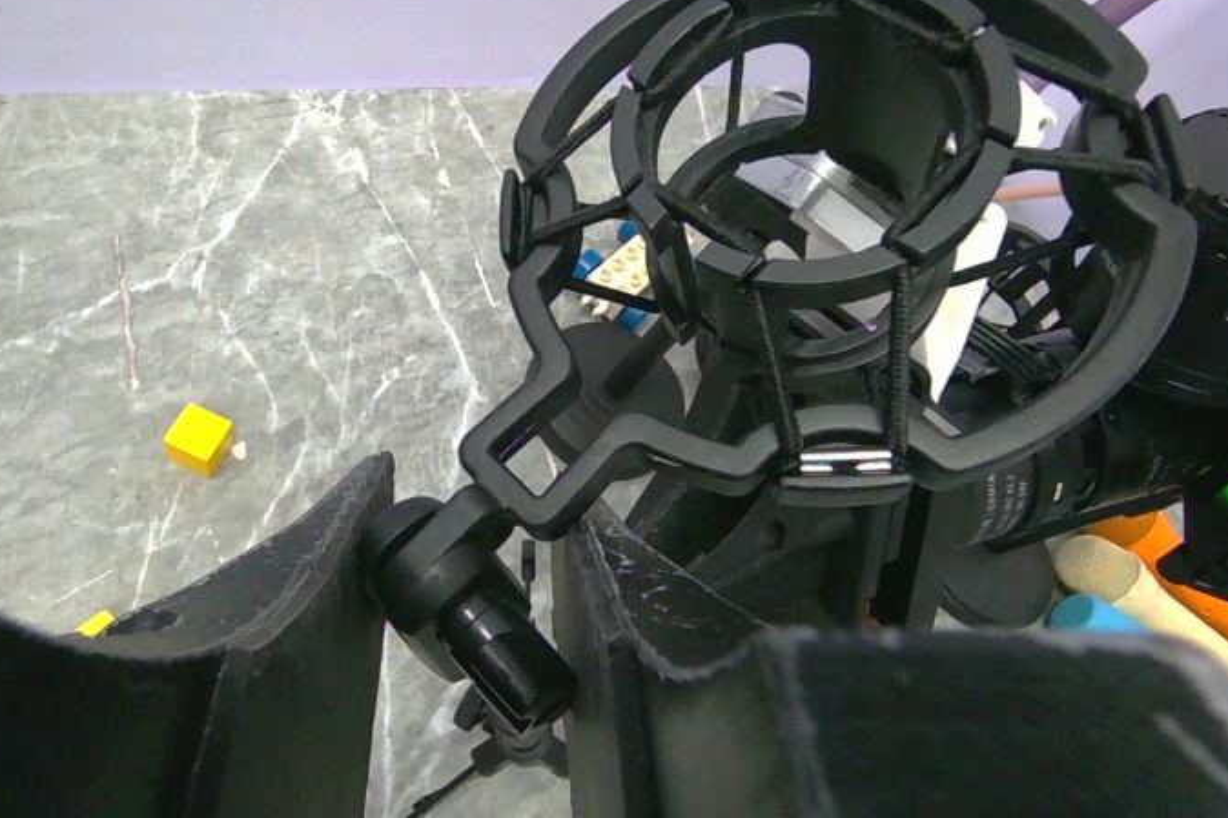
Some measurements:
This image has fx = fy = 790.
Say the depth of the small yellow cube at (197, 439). 40.7 cm
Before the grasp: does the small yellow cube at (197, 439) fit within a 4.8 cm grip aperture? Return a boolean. true
